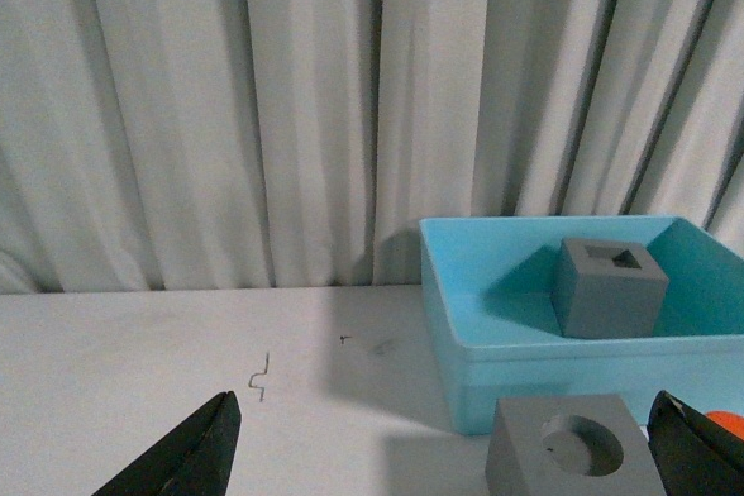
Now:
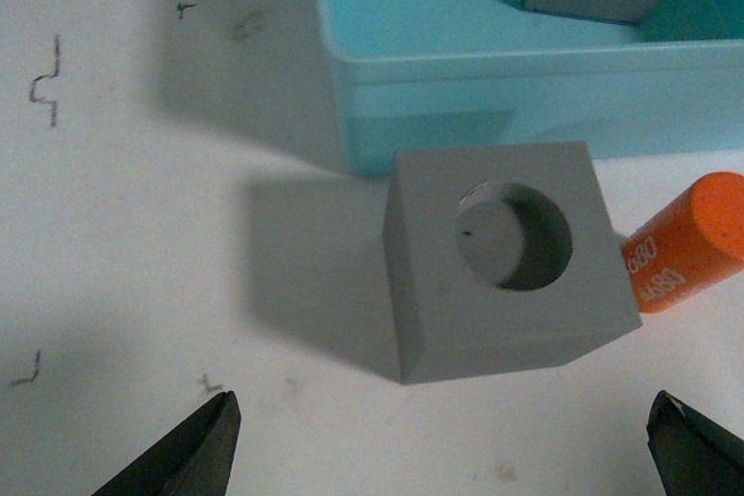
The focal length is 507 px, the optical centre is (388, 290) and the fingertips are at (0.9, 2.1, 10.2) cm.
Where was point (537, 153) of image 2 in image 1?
[588, 400]
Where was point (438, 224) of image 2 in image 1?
[531, 437]
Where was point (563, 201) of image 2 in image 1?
[611, 426]
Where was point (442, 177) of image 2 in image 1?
[529, 412]
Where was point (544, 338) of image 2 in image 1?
out of view
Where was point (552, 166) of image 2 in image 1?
[600, 406]
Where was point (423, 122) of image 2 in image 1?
[512, 389]
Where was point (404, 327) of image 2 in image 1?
out of view
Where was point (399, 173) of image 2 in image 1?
[501, 410]
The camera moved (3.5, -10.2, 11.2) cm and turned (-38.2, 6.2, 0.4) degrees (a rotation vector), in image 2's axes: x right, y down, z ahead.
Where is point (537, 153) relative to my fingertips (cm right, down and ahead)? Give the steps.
Match in image 1: (588, 400)
Lens distortion: small
With the camera's turn undone = (588, 400) rotated by (38.2, -6.2, -0.4) degrees = (539, 44)
Shift in y = 44 - 153 = -109 px
Pixels from centre = 44 - 290 = -246 px
Depth = (focal length · move down - pixels from centre · move ahead) / shift = (507 · (-10.2) - (-246) · 11.2) / (-109) = (-5171.4 - (-2755.2)) / (-109) = -2416.2 / (-109) = 22.2 cm
Right of the camera = (x - centre x) · depth / focal length = (537 - 388) · 22.2 / 507 = 6.5 cm
Down from the camera = (y - centre y) · depth / focal length = (153 - 290) · 22.2 / 507 = -6.0 cm
From the fingertips = (right, down, depth) - fingertips = (6.5, -6.0, 22.2) - (0.9, 2.1, 10.2) = (5.6, -8.1, 12.0) cm
Between the fingers? no
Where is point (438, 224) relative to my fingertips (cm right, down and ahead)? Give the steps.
Match in image 1: (531, 437)
Lens distortion: small
With the camera's turn undone = (531, 437) rotated by (38.2, -6.2, -0.4) degrees = (475, 84)
Shift in y = 84 - 224 = -140 px
Pixels from centre = 84 - 290 = -206 px
Depth = (focal length · move down - pixels from centre · move ahead) / shift = (507 · (-10.2) - (-206) · 11.2) / (-140) = (-5171.4 - (-2307.2)) / (-140) = -2864.2 / (-140) = 20.5 cm
Right of the camera = (x - centre x) · depth / focal length = (438 - 388) · 20.5 / 507 = 2.0 cm
Down from the camera = (y - centre y) · depth / focal length = (224 - 290) · 20.5 / 507 = -2.7 cm
From the fingertips = (right, down, depth) - fingertips = (2.0, -2.7, 20.5) - (0.9, 2.1, 10.2) = (1.1, -4.8, 10.3) cm
Between the fingers? no
